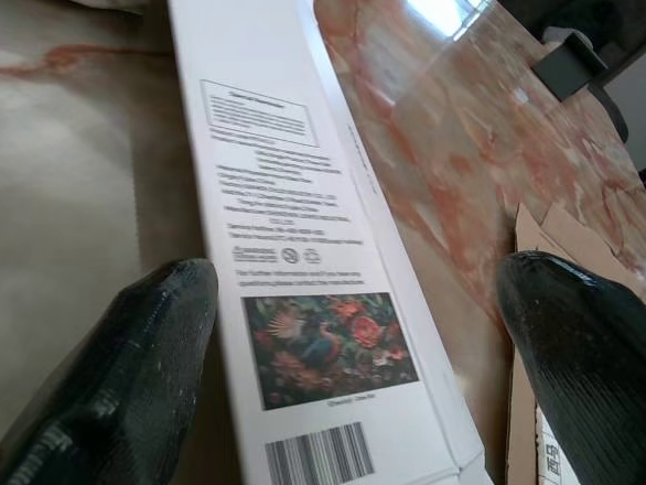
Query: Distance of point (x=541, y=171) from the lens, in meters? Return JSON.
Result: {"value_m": 0.389}
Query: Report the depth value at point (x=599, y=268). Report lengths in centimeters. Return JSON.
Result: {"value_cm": 32.2}
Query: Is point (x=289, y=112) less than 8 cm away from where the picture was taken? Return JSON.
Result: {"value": false}
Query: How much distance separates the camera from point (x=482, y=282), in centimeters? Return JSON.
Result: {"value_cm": 23.5}
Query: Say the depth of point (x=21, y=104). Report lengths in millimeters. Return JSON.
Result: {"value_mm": 139}
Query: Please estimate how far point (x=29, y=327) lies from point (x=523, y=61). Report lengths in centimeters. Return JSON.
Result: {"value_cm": 65.0}
